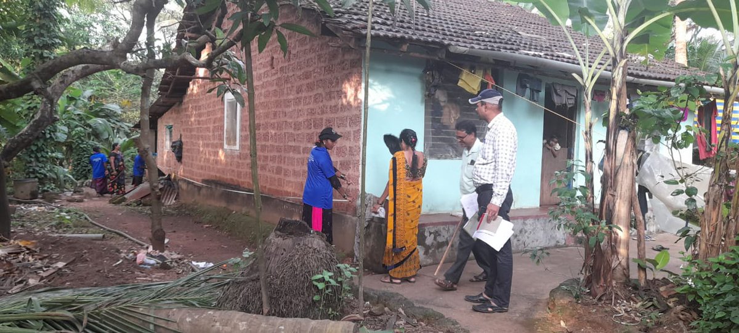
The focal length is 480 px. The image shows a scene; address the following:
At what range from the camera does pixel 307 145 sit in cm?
705

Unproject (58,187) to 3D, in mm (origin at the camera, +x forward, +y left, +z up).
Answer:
(13172, 8487, -564)

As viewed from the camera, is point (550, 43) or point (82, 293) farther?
point (550, 43)

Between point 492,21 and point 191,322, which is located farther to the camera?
point 492,21

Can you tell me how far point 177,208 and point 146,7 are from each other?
26.1 feet

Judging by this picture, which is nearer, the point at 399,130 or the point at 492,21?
the point at 399,130

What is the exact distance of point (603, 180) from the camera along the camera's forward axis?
391 centimetres

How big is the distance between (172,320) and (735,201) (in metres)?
3.85

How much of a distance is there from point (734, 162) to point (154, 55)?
5.28m

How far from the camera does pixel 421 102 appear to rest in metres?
6.32

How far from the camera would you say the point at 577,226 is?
3.80 m

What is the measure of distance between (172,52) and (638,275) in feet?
15.5

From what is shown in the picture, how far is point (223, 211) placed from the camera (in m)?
9.66

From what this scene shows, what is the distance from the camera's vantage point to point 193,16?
8.71 m

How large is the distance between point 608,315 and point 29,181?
40.0 ft

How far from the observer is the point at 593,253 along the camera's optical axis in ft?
12.8

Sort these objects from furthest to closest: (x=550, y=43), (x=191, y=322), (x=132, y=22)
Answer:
1. (x=550, y=43)
2. (x=132, y=22)
3. (x=191, y=322)

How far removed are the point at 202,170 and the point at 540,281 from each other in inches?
331

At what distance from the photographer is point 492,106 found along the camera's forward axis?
421 cm

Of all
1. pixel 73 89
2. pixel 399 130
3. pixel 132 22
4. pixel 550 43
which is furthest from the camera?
pixel 73 89

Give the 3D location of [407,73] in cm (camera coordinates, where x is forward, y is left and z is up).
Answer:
(620, -49, 120)

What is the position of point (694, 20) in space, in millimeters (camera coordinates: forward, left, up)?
(4254, -2866, 1285)

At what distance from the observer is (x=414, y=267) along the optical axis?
16.9 feet
